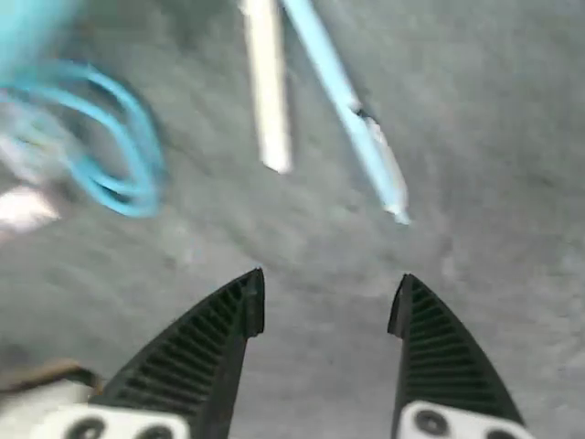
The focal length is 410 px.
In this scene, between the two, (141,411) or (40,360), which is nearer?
(141,411)

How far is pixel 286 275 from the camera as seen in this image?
0.235m

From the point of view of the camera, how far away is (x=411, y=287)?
0.119 meters

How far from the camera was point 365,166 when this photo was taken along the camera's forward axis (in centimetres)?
21.7

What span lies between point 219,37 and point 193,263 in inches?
4.64

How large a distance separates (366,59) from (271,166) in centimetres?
7.0

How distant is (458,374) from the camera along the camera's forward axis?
0.088 metres

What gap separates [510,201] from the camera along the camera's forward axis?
227mm

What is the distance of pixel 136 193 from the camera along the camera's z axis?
215mm

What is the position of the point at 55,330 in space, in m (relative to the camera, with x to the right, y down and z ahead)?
(-0.143, 0.065, 0.241)

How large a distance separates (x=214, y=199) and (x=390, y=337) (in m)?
0.135

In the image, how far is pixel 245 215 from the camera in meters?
0.222

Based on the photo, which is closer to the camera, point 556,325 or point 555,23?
point 555,23

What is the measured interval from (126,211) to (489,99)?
0.195 meters

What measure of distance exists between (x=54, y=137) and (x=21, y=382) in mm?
157

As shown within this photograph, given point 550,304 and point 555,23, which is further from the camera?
point 550,304

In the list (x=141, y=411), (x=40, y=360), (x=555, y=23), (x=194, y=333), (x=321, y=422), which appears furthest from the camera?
(x=321, y=422)

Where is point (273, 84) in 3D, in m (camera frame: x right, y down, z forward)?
(-0.013, -0.064, 0.194)

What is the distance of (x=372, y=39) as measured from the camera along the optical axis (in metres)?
0.198

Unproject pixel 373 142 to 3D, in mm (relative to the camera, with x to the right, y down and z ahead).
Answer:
(36, -39, 208)

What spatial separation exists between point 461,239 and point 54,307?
0.234 meters

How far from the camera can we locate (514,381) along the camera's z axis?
0.886ft

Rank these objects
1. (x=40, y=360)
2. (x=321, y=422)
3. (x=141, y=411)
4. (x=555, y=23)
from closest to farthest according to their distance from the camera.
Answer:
(x=141, y=411) → (x=555, y=23) → (x=40, y=360) → (x=321, y=422)
